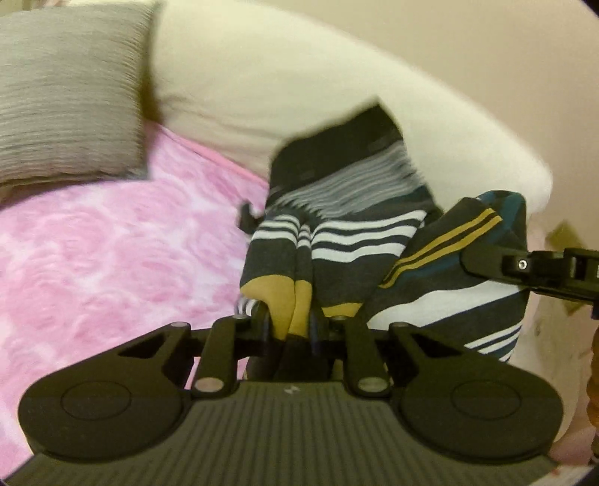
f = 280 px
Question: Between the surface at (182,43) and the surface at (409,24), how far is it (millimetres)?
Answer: ~398 millimeters

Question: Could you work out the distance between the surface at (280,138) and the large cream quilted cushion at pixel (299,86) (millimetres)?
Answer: ~87 millimeters

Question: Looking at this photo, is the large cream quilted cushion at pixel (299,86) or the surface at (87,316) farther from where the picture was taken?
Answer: The large cream quilted cushion at pixel (299,86)

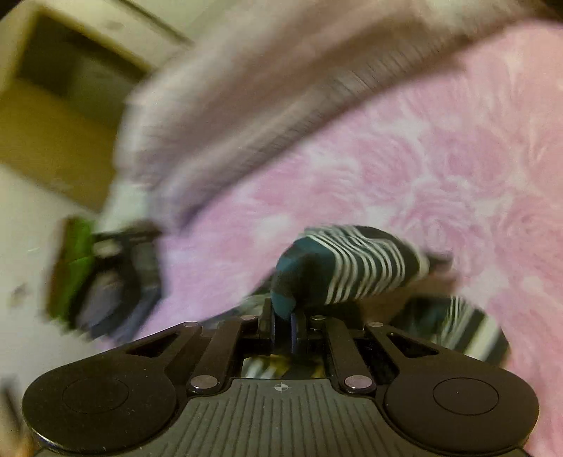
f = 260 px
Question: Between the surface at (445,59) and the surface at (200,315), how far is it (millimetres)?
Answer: ~695 millimeters

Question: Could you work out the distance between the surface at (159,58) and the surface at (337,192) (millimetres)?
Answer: ~1902 millimeters

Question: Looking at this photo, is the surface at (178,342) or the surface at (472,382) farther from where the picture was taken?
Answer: The surface at (178,342)

